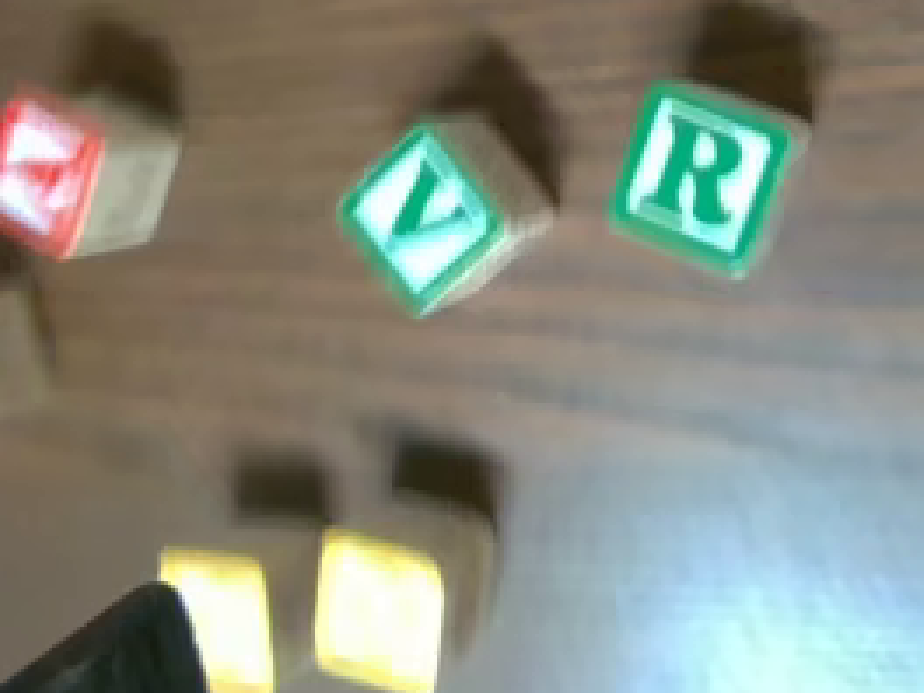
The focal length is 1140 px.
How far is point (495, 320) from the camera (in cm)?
26.8
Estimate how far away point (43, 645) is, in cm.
32.3
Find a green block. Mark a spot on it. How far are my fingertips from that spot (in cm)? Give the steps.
Where the fingertips would meet: at (602, 661), depth: about 9.5 cm
Green block: at (712, 145), depth: about 21.6 cm
Ahead = object depth - fingertip depth = 21.6 - 9.5 = 12.1 cm
Right of the fingertips: about 2.1 cm
Down from the fingertips: about -5.4 cm
Distance = sqrt(ahead^2 + right^2 + down^2) = sqrt(12.1^2 + 2.1^2 + (-5.4)^2) = 13.4 cm
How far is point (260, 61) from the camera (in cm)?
27.8
